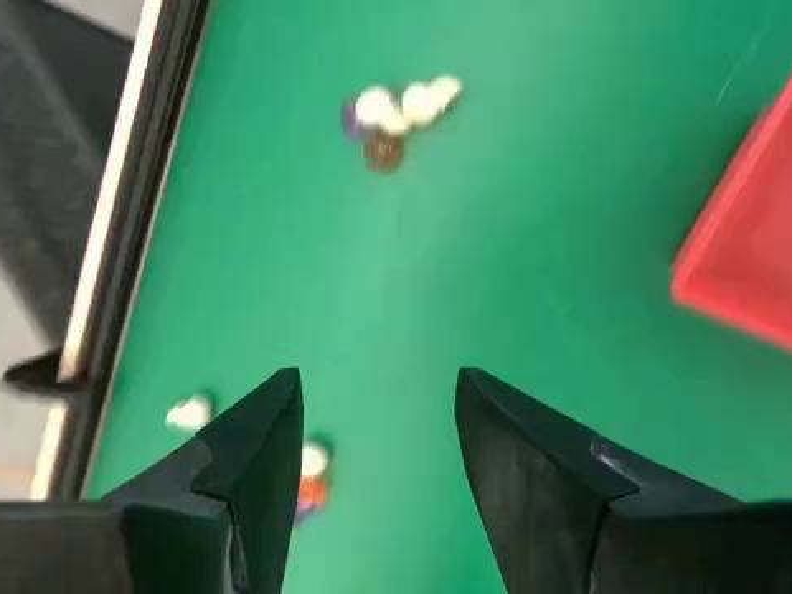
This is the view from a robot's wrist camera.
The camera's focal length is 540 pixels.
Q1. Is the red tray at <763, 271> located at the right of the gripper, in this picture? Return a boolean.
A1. true

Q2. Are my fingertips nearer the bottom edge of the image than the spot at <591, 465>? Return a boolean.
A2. false

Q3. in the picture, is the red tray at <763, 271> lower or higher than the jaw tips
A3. higher

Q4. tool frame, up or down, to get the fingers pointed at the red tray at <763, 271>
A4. down

